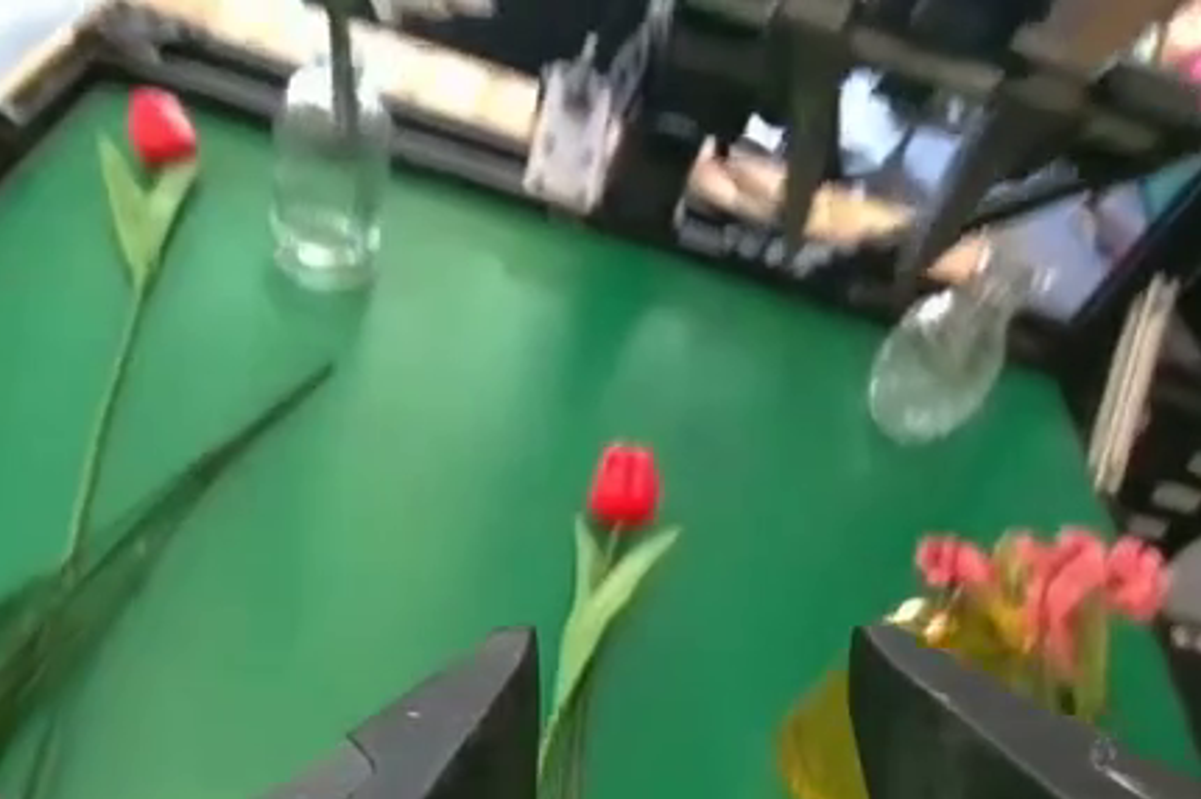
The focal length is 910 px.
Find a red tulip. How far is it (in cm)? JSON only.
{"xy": [624, 484], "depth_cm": 46.1}
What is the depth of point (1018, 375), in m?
0.70
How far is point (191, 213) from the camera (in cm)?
52.6
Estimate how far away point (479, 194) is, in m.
0.62
